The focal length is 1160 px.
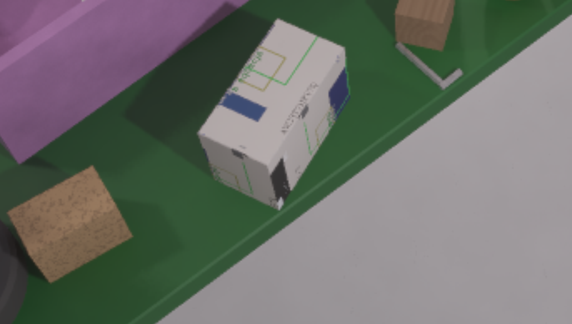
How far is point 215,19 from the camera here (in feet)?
3.49

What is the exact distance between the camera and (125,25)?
985 millimetres

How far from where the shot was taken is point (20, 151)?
101.0cm

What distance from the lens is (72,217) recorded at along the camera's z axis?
0.93 m

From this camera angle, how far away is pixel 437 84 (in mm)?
1010

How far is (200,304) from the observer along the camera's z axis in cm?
190.3
